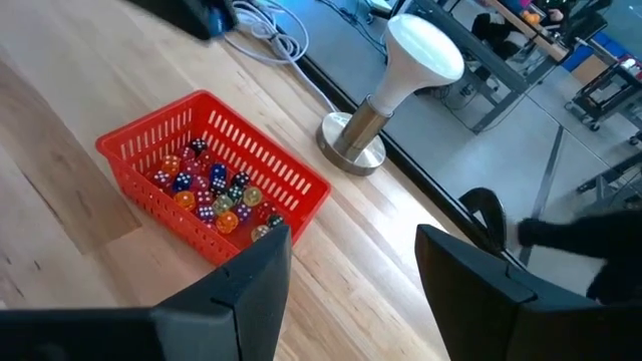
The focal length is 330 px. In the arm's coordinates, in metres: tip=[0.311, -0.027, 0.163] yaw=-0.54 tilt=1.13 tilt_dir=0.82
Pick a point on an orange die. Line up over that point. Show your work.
Orange die: pixel (186, 195)
Where the gripper would land: (238, 358)
Offset right in the image ~ -0.070 m
Offset up in the image ~ 0.113 m
Image right, in the arm's axes = (cos(yaw), sin(yaw)) = (cos(-0.54), sin(-0.54)) = (0.858, -0.514)
Image up, in the arm's axes = (-sin(yaw), cos(yaw)) = (0.514, 0.858)
Move = offset right * image right + offset up * image up = -0.070 * (0.858, -0.514) + 0.113 * (0.514, 0.858) = (-0.002, 0.133) m
New position = tip + move = (0.311, -0.027) + (-0.002, 0.133) = (0.309, 0.106) m
Length of the move = sqrt((-0.002)**2 + 0.133**2) = 0.133 m
Lined up already (within 0.02 m)? 0.133 >= 0.02, so no
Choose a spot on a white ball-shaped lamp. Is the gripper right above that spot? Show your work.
White ball-shaped lamp: pixel (424, 55)
Where the gripper would land: (238, 358)
Offset right in the image ~ 0.104 m
Offset up in the image ~ 0.249 m
Image right, in the arm's axes = (cos(yaw), sin(yaw)) = (cos(-0.54), sin(-0.54)) = (0.858, -0.514)
Image up, in the arm's axes = (-sin(yaw), cos(yaw)) = (0.514, 0.858)
Move = offset right * image right + offset up * image up = 0.104 * (0.858, -0.514) + 0.249 * (0.514, 0.858) = (0.217, 0.160) m
New position = tip + move = (0.311, -0.027) + (0.217, 0.160) = (0.528, 0.133) m
Length of the move = sqrt(0.217**2 + 0.160**2) = 0.270 m
Lined up (within 0.02 m)? 0.270 >= 0.02, so no
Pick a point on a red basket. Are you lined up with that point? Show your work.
Red basket: pixel (197, 116)
Where the gripper would land: (238, 358)
Offset right in the image ~ -0.083 m
Offset up in the image ~ 0.188 m
Image right, in the arm's axes = (cos(yaw), sin(yaw)) = (cos(-0.54), sin(-0.54)) = (0.858, -0.514)
Image up, in the arm's axes = (-sin(yaw), cos(yaw)) = (0.514, 0.858)
Move = offset right * image right + offset up * image up = -0.083 * (0.858, -0.514) + 0.188 * (0.514, 0.858) = (0.025, 0.204) m
New position = tip + move = (0.311, -0.027) + (0.025, 0.204) = (0.336, 0.177) m
Length of the move = sqrt(0.025**2 + 0.204**2) = 0.206 m
Lined up (within 0.02 m)? 0.206 >= 0.02, so no
